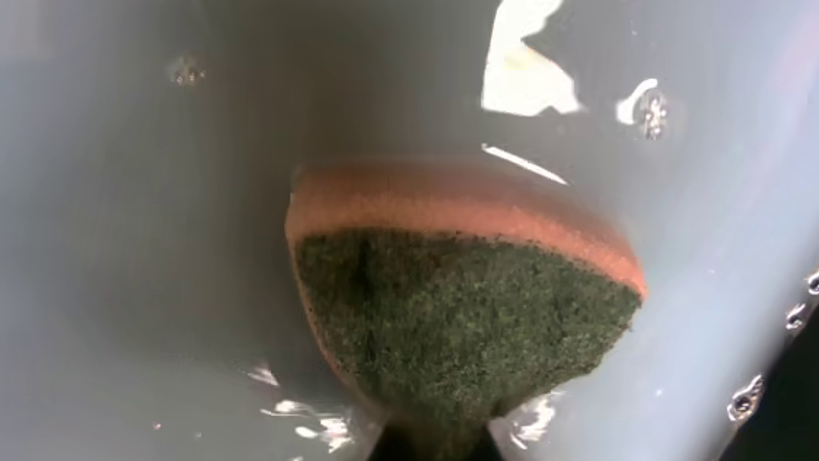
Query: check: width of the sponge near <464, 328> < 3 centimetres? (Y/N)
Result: N
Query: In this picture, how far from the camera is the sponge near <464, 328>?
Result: The depth is 0.07 metres.
